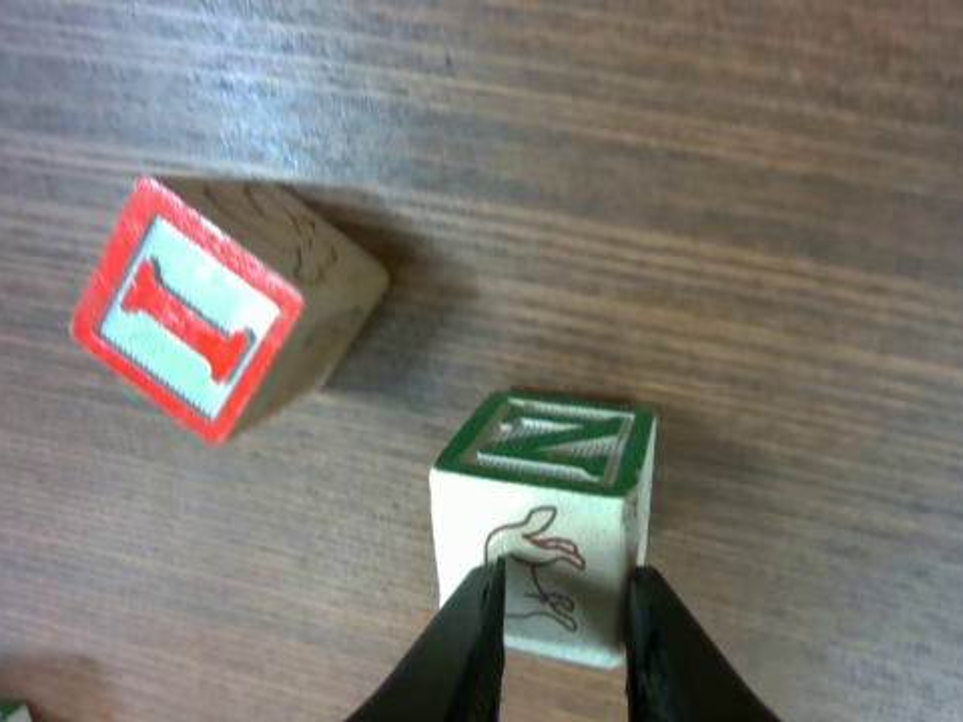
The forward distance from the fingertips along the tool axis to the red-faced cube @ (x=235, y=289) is 1.5 centimeters.
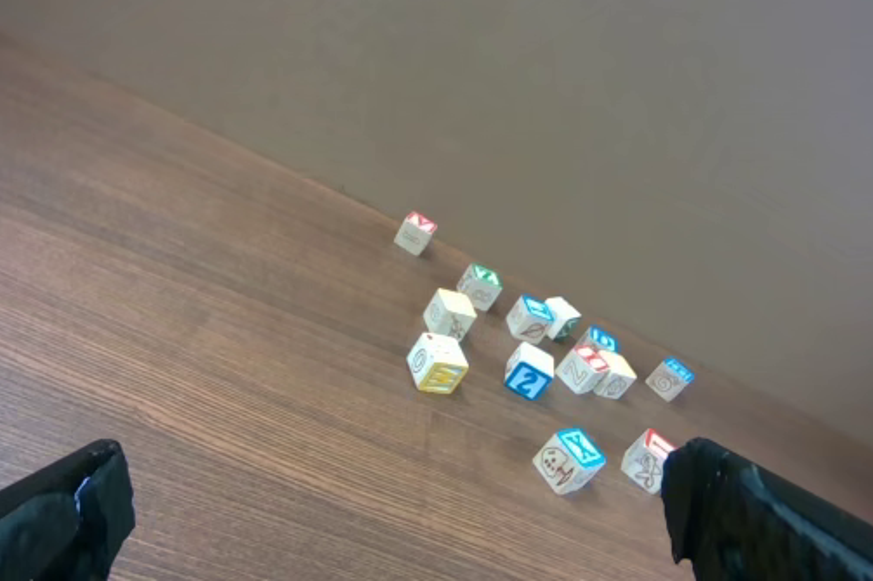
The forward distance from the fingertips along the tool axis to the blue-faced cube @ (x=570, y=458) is 20.9 centimeters.
